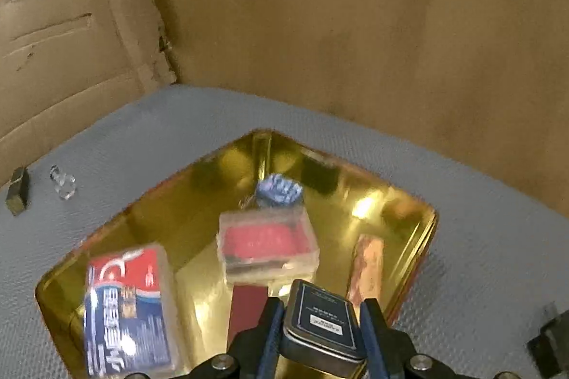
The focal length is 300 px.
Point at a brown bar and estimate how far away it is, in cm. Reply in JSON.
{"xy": [365, 269], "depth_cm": 19.6}
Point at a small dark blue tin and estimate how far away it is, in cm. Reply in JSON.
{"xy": [320, 330], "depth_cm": 10.6}
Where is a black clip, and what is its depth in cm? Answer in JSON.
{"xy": [554, 342], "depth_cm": 16.7}
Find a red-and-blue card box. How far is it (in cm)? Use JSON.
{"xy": [130, 313], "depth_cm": 13.0}
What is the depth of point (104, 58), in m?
0.350
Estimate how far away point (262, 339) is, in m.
0.091
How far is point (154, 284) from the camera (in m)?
0.148
